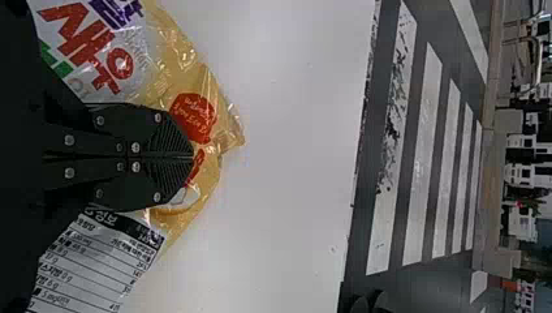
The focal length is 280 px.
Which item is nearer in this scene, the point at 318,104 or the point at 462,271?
the point at 318,104

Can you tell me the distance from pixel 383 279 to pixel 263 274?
7.848 ft

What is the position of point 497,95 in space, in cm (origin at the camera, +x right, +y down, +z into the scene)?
(420.3, -114.9, 541.4)

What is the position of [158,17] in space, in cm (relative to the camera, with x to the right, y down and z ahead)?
(-9.4, -10.6, 21.7)

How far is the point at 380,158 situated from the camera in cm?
219.6

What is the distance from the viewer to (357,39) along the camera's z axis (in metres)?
0.422

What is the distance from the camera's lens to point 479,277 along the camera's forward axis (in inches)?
227.10

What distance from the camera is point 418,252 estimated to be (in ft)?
9.684

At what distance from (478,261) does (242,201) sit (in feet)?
20.833

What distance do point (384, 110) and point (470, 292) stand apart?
483.9cm

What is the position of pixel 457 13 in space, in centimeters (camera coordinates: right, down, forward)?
(229.6, -183.5, 363.2)

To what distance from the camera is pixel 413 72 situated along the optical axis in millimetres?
2608

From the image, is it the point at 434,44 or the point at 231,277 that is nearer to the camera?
the point at 231,277

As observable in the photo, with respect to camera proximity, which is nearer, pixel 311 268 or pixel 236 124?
pixel 236 124

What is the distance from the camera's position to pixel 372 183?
2129 mm

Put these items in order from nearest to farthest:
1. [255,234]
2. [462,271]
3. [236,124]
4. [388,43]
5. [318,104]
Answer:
[236,124]
[255,234]
[318,104]
[388,43]
[462,271]

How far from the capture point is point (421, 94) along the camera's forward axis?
2785mm

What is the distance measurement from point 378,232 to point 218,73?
7.377ft

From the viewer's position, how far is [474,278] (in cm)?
530.8

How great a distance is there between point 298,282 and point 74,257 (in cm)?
24.5

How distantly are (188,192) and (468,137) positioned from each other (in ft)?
16.923

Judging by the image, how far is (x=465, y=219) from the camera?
4.502 meters

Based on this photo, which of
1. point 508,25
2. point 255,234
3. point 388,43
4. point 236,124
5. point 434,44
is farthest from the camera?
point 508,25
